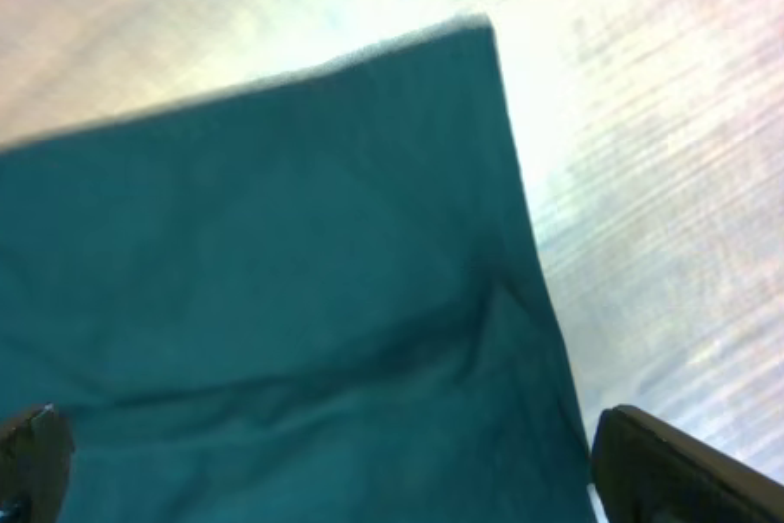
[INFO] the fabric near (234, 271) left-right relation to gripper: left
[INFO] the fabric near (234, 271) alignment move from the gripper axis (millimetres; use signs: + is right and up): [-63, -103]
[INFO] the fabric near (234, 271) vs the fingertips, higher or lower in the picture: higher
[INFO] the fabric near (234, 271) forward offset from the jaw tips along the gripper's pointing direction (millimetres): 244
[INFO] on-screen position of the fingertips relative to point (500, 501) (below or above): above
